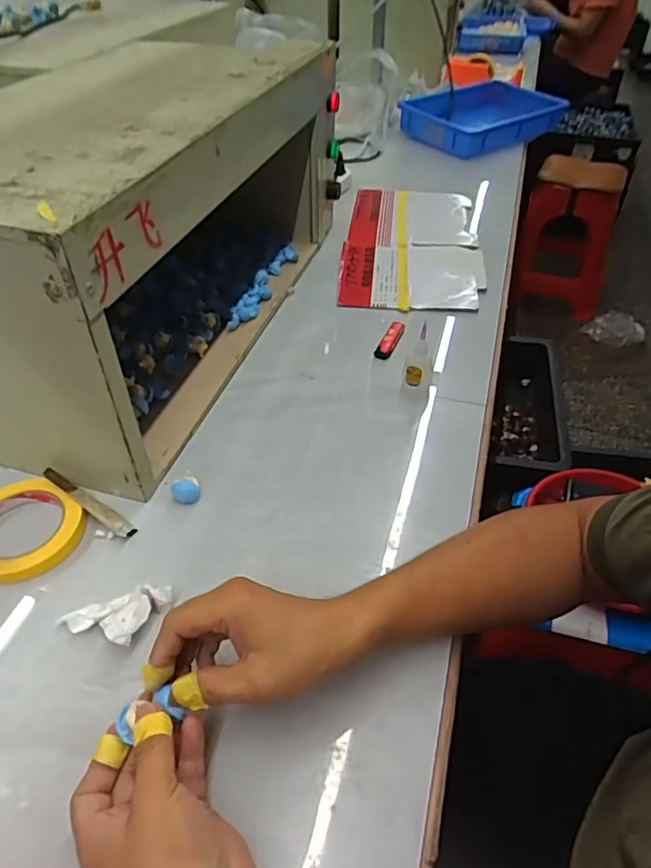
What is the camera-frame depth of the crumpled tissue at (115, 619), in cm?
47.1
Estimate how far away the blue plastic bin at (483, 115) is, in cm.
139.7
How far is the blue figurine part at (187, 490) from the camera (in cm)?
57.4
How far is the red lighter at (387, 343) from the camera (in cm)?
76.8
